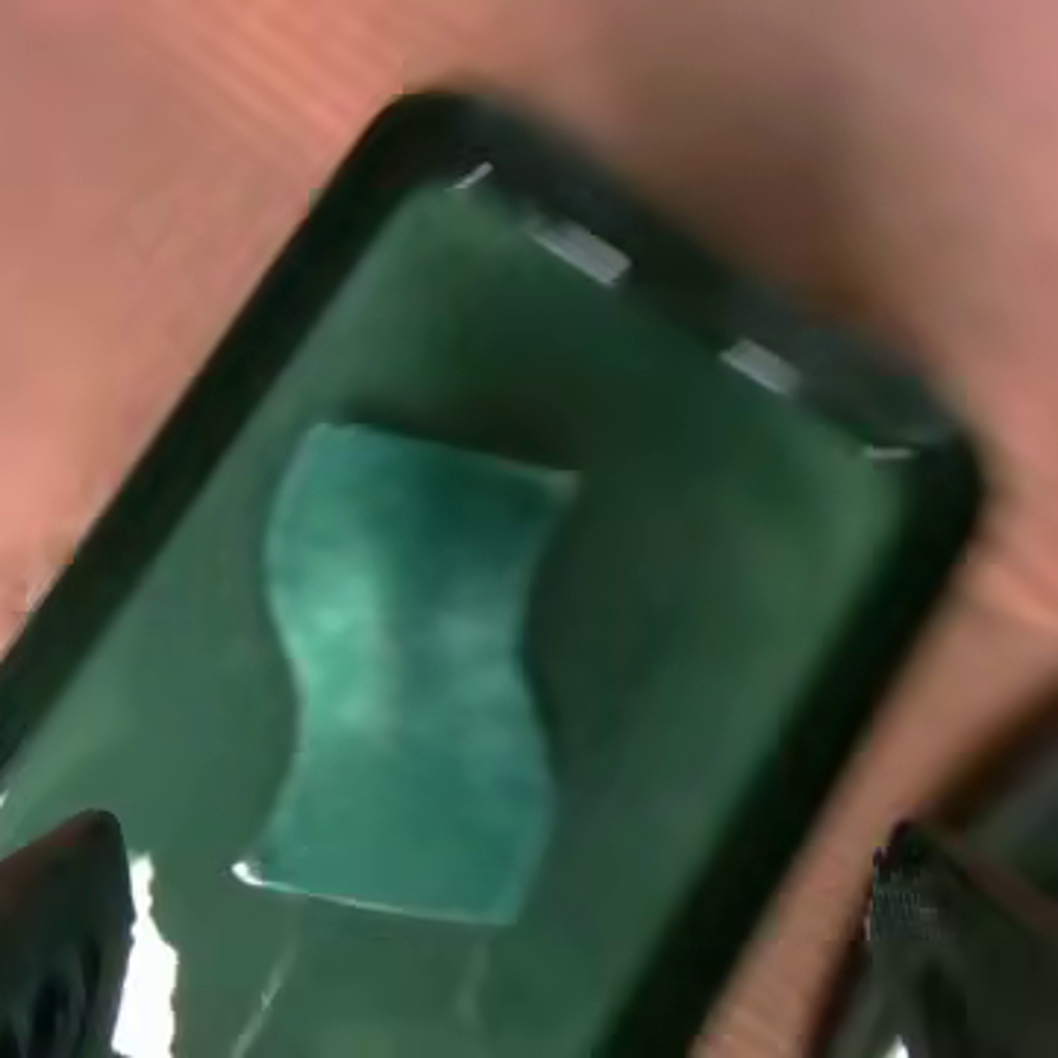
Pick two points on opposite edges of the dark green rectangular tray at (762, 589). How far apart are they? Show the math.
True size ≈ 20.0 cm
Edges: (123, 489), (761, 909)
Apparent size = √((761 − 123)² + (909 − 489)²) = 764 px
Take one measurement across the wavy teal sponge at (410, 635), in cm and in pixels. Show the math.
True size ≈ 12.4 cm
Edges: (388, 908), (427, 445)
Apparent size = √((427 − 388)² + (908 − 445)²) = 465 px
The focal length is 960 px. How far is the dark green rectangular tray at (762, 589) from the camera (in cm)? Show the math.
Distance = focal length × true size ÷ apparent size = 960 × 20.0 ÷ 764 = 25.1 cm
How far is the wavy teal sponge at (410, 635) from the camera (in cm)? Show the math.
Distance = focal length × true size ÷ apparent size = 960 × 12.4 ÷ 465 = 25.6 cm
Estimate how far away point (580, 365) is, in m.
0.267
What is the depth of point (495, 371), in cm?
26.4
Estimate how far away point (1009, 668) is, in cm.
27.6
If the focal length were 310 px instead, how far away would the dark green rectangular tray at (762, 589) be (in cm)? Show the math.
Distance = focal length × true size ÷ apparent size = 310 × 20.0 ÷ 764 = 8.1 cm
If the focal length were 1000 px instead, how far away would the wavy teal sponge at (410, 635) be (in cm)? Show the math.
Distance = focal length × true size ÷ apparent size = 1000 × 12.4 ÷ 465 = 26.7 cm
